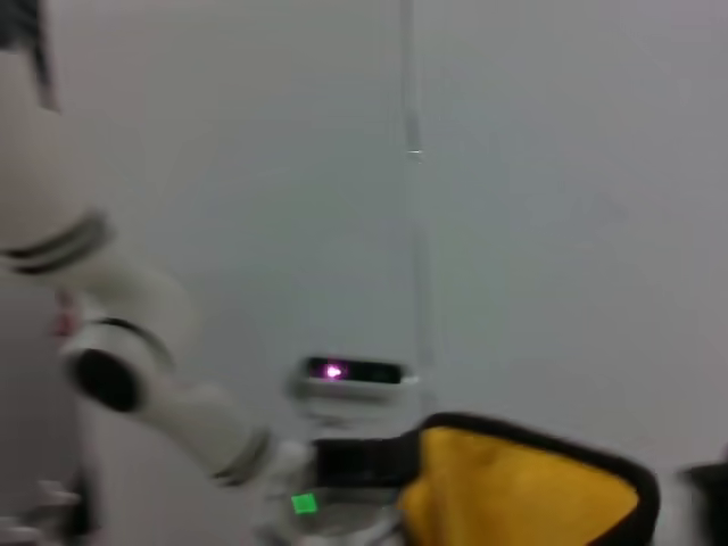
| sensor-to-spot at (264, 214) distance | 79 cm |
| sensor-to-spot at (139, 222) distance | 78 cm |
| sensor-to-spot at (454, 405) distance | 82 cm |
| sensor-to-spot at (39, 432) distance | 103 cm |
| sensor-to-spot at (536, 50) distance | 78 cm |
